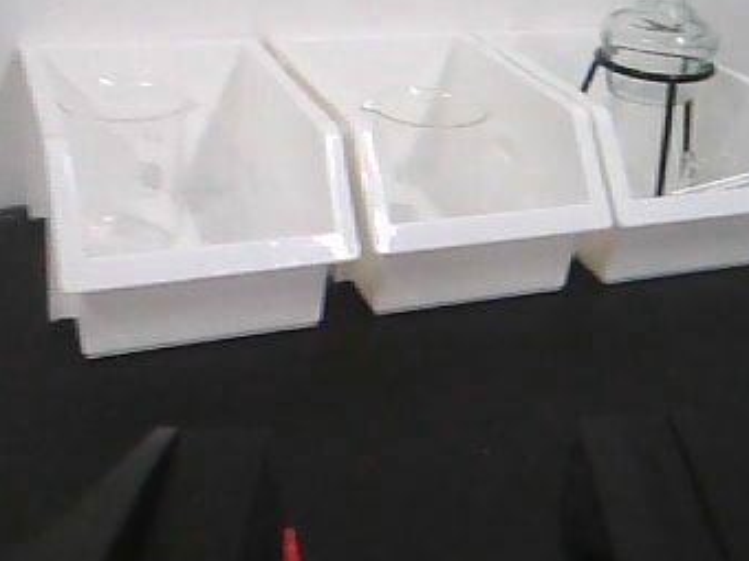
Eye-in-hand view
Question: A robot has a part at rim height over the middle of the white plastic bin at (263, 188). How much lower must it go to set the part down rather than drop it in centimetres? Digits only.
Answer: 10

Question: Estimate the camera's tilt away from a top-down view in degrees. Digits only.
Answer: 62

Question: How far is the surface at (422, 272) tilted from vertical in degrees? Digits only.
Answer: 11

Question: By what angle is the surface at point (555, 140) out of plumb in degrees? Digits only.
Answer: 19

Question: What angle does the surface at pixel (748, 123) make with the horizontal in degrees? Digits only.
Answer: 79

